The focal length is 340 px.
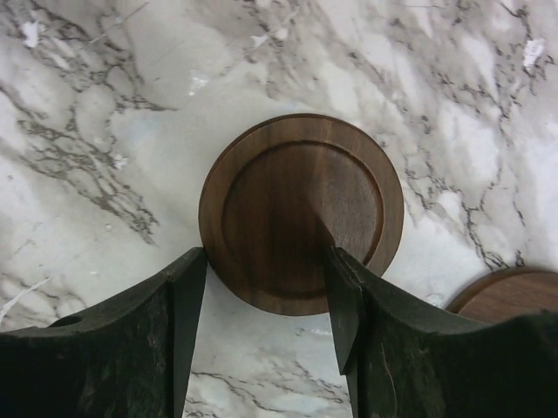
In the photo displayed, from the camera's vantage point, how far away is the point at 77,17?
12.8cm

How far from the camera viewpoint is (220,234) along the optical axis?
0.15 metres

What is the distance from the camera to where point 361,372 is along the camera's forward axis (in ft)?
0.29

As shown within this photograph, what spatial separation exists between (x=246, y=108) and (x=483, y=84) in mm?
104

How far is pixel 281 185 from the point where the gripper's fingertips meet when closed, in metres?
0.03

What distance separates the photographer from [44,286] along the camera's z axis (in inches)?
5.89

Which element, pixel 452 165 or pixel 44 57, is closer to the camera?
pixel 44 57

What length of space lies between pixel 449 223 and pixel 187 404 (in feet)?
0.51

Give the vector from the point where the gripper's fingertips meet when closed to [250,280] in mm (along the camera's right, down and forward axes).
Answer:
(-7, 13, 3)

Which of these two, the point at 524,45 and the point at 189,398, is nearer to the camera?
the point at 524,45

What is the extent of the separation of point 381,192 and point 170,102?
9.6cm

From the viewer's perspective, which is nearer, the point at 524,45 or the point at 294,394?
the point at 524,45

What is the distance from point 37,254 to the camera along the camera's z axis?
14.6 cm

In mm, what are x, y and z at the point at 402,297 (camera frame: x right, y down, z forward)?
(31, 22, 88)

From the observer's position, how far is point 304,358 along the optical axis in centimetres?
17.0

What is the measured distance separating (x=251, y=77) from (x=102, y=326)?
10.8cm

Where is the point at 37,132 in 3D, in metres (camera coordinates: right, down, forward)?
(-0.097, -0.031, 0.136)

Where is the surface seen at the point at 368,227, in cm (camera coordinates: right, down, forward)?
(3.9, 0.8, 15.2)

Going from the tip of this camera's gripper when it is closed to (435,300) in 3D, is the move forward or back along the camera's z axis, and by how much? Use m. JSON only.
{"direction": "forward", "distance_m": 0.021}

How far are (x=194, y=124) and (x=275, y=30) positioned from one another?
1.95 inches

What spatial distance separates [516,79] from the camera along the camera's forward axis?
0.15 meters

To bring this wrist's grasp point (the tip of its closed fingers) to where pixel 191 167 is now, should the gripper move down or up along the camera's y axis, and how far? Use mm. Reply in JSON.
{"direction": "up", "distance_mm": 36}

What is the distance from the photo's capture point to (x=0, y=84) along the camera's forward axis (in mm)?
131

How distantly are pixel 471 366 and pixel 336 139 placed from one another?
11.0 cm

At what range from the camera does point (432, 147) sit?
15.2 centimetres
